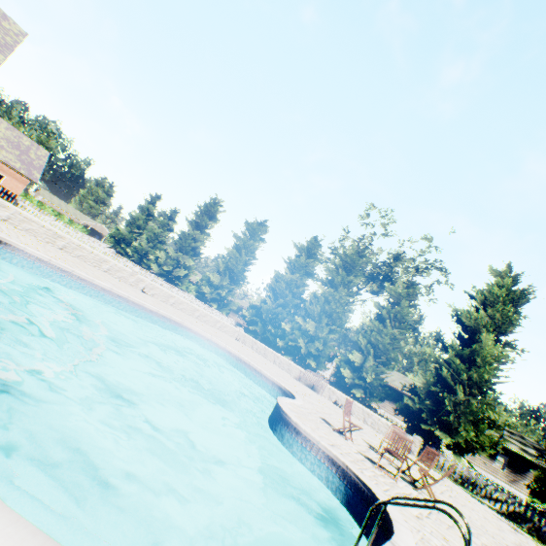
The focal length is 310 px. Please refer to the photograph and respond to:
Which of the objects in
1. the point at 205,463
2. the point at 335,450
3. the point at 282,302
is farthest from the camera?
the point at 282,302

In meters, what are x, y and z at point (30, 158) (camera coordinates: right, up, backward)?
(-29.42, 13.82, -37.13)

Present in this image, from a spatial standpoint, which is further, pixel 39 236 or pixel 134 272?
pixel 134 272

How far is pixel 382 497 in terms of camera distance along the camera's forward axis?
5944 mm

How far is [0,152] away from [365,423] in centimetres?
4476

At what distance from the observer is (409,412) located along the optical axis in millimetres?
20263

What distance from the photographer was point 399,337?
22.9m

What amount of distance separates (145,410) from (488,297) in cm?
2114

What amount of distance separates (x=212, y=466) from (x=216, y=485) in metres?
0.86

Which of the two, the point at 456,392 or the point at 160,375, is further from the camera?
the point at 456,392

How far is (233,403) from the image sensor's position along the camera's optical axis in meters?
15.1

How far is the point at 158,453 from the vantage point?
8.25 metres

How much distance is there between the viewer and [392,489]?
23.7ft

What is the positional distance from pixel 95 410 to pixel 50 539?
26.5 feet

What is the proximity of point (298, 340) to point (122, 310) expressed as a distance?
530 inches

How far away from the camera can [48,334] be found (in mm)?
9525

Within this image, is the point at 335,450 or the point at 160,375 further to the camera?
the point at 160,375

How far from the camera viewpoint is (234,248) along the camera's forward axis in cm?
3282

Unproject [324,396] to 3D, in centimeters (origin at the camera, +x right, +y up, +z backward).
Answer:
(338, -810, -2048)

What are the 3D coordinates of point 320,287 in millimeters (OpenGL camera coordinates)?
(3905, -1183, -26009)

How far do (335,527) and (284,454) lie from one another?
194cm

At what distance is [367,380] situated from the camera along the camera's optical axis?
70.3 ft

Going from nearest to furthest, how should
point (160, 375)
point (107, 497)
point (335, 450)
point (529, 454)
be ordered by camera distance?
point (107, 497) < point (335, 450) < point (160, 375) < point (529, 454)
